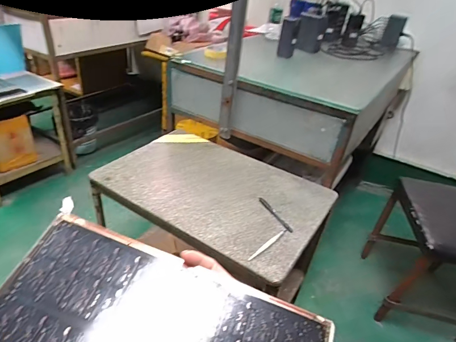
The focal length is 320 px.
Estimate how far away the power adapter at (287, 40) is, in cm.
112.0
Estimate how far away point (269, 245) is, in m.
0.743
